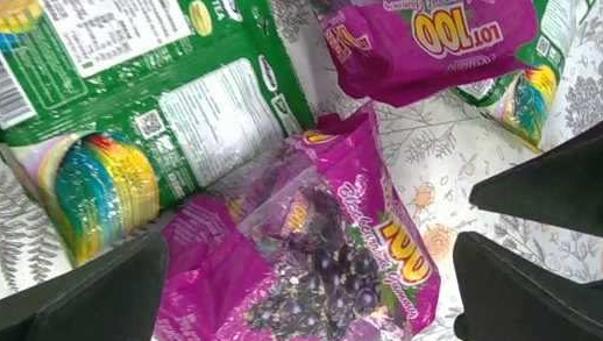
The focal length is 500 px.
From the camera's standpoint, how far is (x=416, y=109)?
1.172ft

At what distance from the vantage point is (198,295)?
0.734 ft

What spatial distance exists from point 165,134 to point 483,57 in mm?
189

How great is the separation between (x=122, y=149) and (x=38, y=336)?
0.18 meters

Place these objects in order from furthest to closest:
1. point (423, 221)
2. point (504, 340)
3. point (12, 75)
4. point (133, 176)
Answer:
point (423, 221) > point (133, 176) > point (12, 75) > point (504, 340)

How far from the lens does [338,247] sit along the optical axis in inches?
9.95

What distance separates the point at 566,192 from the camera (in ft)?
0.81

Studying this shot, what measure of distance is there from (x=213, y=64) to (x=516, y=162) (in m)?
0.26

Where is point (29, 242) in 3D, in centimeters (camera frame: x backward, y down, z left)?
(-26.0, 3.7, 13.9)

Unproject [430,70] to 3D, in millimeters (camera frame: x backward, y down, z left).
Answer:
(-274, -55, -71)

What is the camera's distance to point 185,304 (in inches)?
8.72

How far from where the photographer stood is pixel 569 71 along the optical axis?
42.4cm

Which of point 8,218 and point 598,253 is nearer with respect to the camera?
point 8,218

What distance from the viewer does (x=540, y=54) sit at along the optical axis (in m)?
0.36

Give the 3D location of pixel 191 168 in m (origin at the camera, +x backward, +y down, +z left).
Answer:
(-0.267, -0.001, 0.058)

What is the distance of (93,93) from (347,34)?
133 mm

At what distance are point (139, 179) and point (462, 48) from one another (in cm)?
19.6

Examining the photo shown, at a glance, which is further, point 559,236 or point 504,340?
point 559,236

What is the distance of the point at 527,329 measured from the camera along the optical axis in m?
0.10

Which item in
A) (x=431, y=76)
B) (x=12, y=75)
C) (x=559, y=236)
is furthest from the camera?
(x=559, y=236)

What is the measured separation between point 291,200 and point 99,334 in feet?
0.48

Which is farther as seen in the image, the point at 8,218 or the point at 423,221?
the point at 423,221

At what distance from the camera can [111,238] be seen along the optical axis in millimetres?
260
